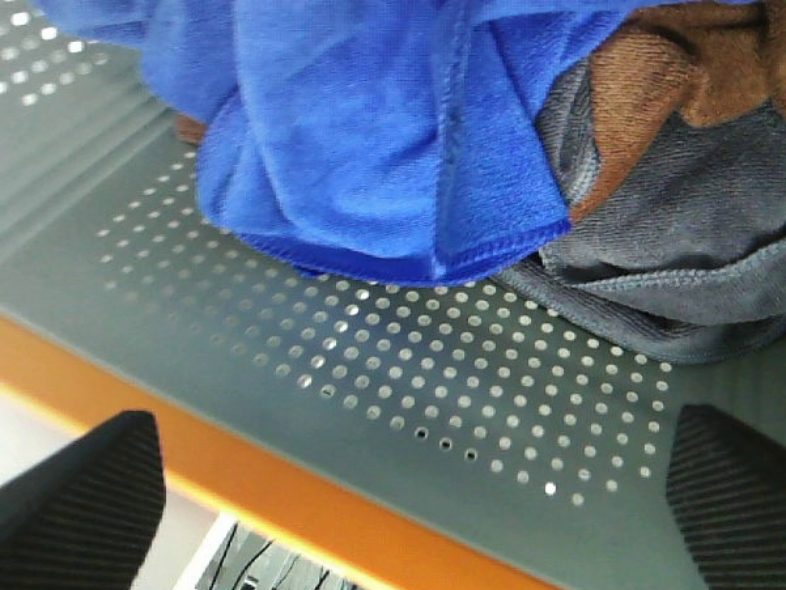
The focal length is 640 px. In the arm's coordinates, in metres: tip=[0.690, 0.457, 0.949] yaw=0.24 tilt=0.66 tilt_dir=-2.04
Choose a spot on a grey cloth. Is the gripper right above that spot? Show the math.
Grey cloth: pixel (693, 262)
Where the gripper would land: (627, 67)
Error right in the picture: about 0.044 m
Error up in the picture: about -0.054 m
Picture right, in the arm's axes = (cos(yaw), sin(yaw)) = (cos(0.24), sin(0.24)) = (0.971, 0.238)
Picture up, in the arm's axes = (-sin(yaw), cos(yaw)) = (-0.238, 0.971)
Move = error right * picture right + error up * picture up = 0.044 * (0.971, 0.238) + (-0.054) * (-0.238, 0.971) = (0.056, -0.042) m
New position = tip + move = (0.690, 0.457) + (0.056, -0.042) = (0.746, 0.415) m
Distance to move = sqrt(0.056^2 + (-0.042)^2) = 0.070 m
Lined up (within 0.02 m)? 0.070 >= 0.02, so no
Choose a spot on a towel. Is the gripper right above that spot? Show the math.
Towel: pixel (381, 145)
Where the gripper would land: (627, 67)
Error right in the picture: about -0.080 m
Error up in the picture: about -0.044 m
Picture right, in the arm's axes = (cos(yaw), sin(yaw)) = (cos(0.24), sin(0.24)) = (0.971, 0.238)
Picture up, in the arm's axes = (-sin(yaw), cos(yaw)) = (-0.238, 0.971)
Move = error right * picture right + error up * picture up = -0.080 * (0.971, 0.238) + (-0.044) * (-0.238, 0.971) = (-0.067, -0.062) m
New position = tip + move = (0.690, 0.457) + (-0.067, -0.062) = (0.623, 0.395) m
Distance to move = sqrt((-0.067)^2 + (-0.062)^2) = 0.091 m
Lined up (within 0.02 m)? 0.091 >= 0.02, so no
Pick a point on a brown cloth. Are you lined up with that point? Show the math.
Brown cloth: pixel (706, 67)
Where the gripper would land: (627, 67)
Error right in the picture: about 0.024 m
Error up in the picture: about 0.004 m
Picture right, in the arm's axes = (cos(yaw), sin(yaw)) = (cos(0.24), sin(0.24)) = (0.971, 0.238)
Picture up, in the arm's axes = (-sin(yaw), cos(yaw)) = (-0.238, 0.971)
Move = error right * picture right + error up * picture up = 0.024 * (0.971, 0.238) + 0.004 * (-0.238, 0.971) = (0.022, 0.010) m
New position = tip + move = (0.690, 0.457) + (0.022, 0.010) = (0.712, 0.467) m
Distance to move = sqrt(0.022^2 + 0.010^2) = 0.024 m
Lined up (within 0.02 m)? 0.024 >= 0.02, so no
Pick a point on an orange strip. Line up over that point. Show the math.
Orange strip: pixel (302, 491)
Where the gripper would land: (627, 67)
Error right in the picture: about -0.052 m
Error up in the picture: about -0.110 m
Picture right, in the arm's axes = (cos(yaw), sin(yaw)) = (cos(0.24), sin(0.24)) = (0.971, 0.238)
Picture up, in the arm's axes = (-sin(yaw), cos(yaw)) = (-0.238, 0.971)
Move = error right * picture right + error up * picture up = -0.052 * (0.971, 0.238) + (-0.110) * (-0.238, 0.971) = (-0.024, -0.119) m
New position = tip + move = (0.690, 0.457) + (-0.024, -0.119) = (0.666, 0.338) m
Distance to move = sqrt((-0.024)^2 + (-0.119)^2) = 0.121 m
Lined up already (within 0.02 m)? 0.121 >= 0.02, so no
